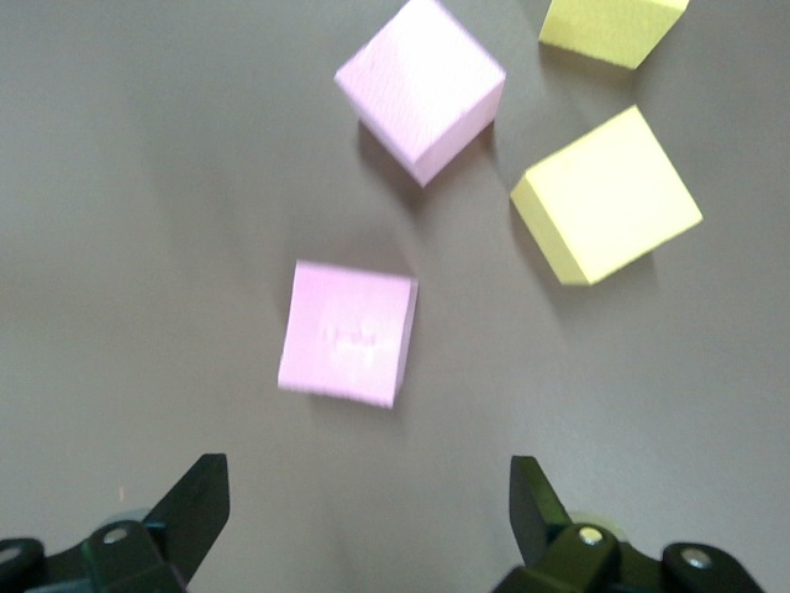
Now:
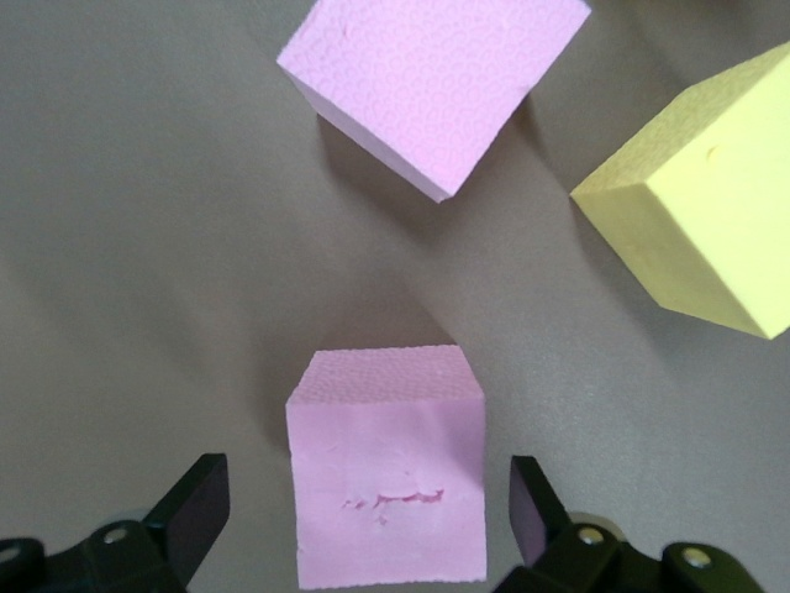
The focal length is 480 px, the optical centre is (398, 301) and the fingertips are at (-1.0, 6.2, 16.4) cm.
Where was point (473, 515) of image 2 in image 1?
[390, 359]
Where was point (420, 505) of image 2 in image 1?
[360, 345]
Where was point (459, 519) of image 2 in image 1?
[382, 359]
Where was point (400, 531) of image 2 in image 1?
[345, 359]
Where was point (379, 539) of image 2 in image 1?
[332, 360]
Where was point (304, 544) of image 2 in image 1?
[287, 353]
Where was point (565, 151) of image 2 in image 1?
[512, 167]
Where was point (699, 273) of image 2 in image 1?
[557, 239]
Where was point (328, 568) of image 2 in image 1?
[298, 372]
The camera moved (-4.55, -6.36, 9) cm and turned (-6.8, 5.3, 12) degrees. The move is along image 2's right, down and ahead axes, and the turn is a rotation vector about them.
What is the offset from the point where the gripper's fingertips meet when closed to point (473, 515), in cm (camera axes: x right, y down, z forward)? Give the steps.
In image 1: (390, 359)
Lens distortion: small
Corrected for the turn = (390, 359) rotated by (6.8, -5.3, -12) degrees = (352, 307)
Parallax in y = 307 - 515 = -208 px
Pixels from centre = 307 - 301 = 6 px
Depth = (focal length × move down - pixels from centre × move ahead) / parallax = (480 × (-6.36) - 6 × 9) / (-208) = (-3052.8 - 54) / (-208) = -3106.8 / (-208) = 14.9 cm
Right of the camera = (x - centre x) × depth / focal length = (473 - 398) × 14.9 / 480 = 2.3 cm
Down from the camera = (y - centre y) × depth / focal length = (515 - 301) × 14.9 / 480 = 6.6 cm
Offset = (right, down, depth) - fingertips = (2.3, 6.6, 14.9) - (-1.0, 6.2, 16.4) = (3.3, 0.4, -1.5) cm
Would closing now pinch that exact spot? maybe
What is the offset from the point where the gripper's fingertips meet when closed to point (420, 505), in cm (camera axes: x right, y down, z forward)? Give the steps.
In image 1: (360, 345)
Lens distortion: small
Corrected for the turn = (360, 345) rotated by (6.8, -5.3, -12) degrees = (320, 300)
Parallax in y = 300 - 505 = -205 px
Pixels from centre = 300 - 301 = -1 px
Depth = (focal length × move down - pixels from centre × move ahead) / parallax = (480 × (-6.36) - (-1) × 9) / (-205) = (-3052.8 - (-9)) / (-205) = -3043.8 / (-205) = 14.8 cm
Right of the camera = (x - centre x) × depth / focal length = (420 - 398) × 14.8 / 480 = 0.7 cm
Down from the camera = (y - centre y) × depth / focal length = (505 - 301) × 14.8 / 480 = 6.3 cm
Offset = (right, down, depth) - fingertips = (0.7, 6.3, 14.8) - (-1.0, 6.2, 16.4) = (1.7, 0.1, -1.6) cm
Would closing now pinch that exact spot? yes
